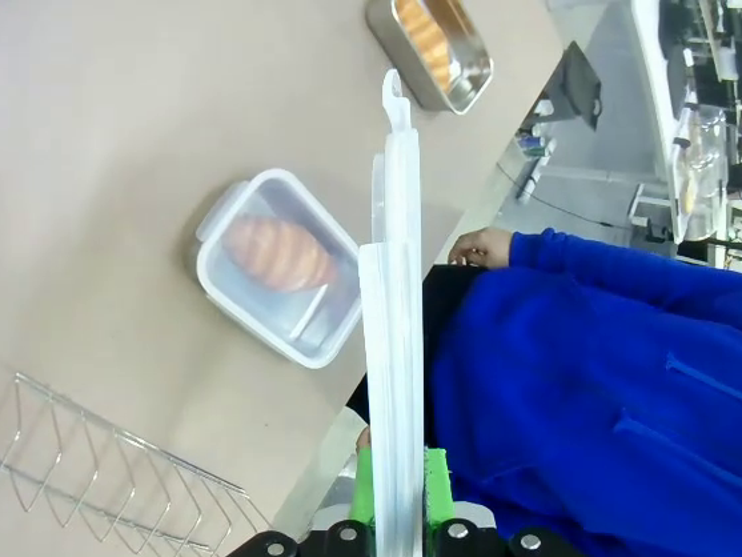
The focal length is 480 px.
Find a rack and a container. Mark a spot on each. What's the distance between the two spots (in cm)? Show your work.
Rack: pixel (137, 493), depth ≈ 44.4 cm
Container: pixel (277, 263), depth ≈ 45.8 cm
Gap in the image plane ≈ 28.0 cm
Depth gap = 45.8 - 44.4 = 1.4 cm
Straight-line distance = √(gap in the image plane² + depth gap²) = √(28.0² + 1.4²) = 28.0 cm
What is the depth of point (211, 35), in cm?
38.5
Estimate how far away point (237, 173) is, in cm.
44.6
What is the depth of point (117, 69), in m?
0.338
